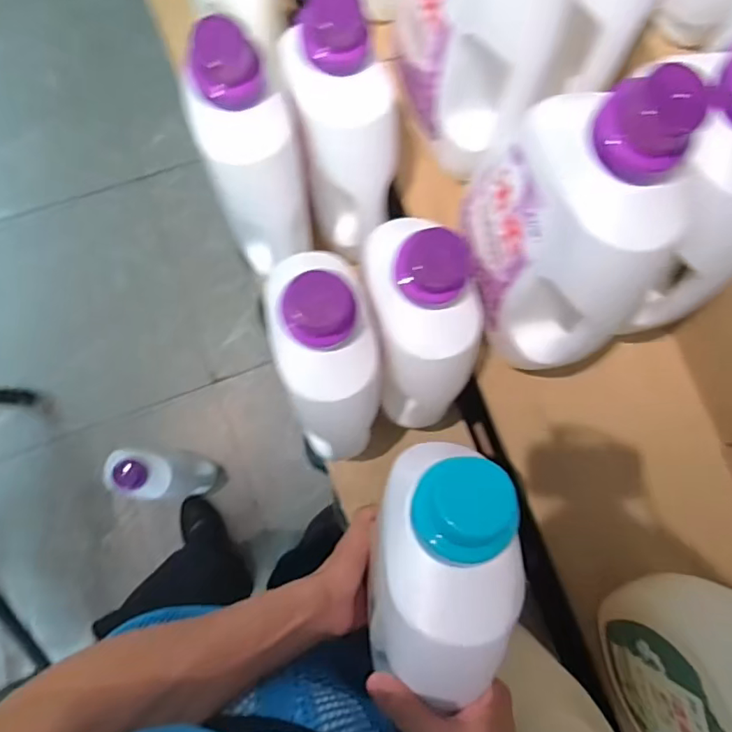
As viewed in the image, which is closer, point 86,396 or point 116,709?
point 116,709

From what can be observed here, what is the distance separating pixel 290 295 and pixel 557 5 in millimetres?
332

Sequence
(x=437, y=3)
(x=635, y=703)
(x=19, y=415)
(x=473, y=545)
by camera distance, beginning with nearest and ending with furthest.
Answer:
1. (x=473, y=545)
2. (x=437, y=3)
3. (x=635, y=703)
4. (x=19, y=415)

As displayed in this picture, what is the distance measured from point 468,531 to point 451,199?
438mm

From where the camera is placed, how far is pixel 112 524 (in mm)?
1381

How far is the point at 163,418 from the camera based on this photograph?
1.450 m

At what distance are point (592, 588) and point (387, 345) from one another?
37.3 cm

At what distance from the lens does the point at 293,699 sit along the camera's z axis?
0.430 metres

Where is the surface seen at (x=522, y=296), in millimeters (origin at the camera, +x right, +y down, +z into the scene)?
(149, -66, 520)

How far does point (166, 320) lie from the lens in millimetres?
1483

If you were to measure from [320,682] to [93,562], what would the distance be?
1146mm

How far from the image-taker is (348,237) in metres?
0.696

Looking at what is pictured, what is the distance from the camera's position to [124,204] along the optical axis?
4.822 feet

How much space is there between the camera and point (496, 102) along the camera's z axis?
1.726 feet

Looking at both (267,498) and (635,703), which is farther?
(267,498)

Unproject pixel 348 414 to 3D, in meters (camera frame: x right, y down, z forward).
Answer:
(-0.018, 0.050, 0.565)

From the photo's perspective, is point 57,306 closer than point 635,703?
No

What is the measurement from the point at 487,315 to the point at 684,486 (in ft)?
1.265

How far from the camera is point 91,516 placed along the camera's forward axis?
139.3cm

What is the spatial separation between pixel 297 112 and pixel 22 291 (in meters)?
1.278

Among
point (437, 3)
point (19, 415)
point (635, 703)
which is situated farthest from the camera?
point (19, 415)

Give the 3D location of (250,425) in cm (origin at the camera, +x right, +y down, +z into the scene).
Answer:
(-31.2, 16.1, 147.2)

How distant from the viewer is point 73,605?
1354 mm
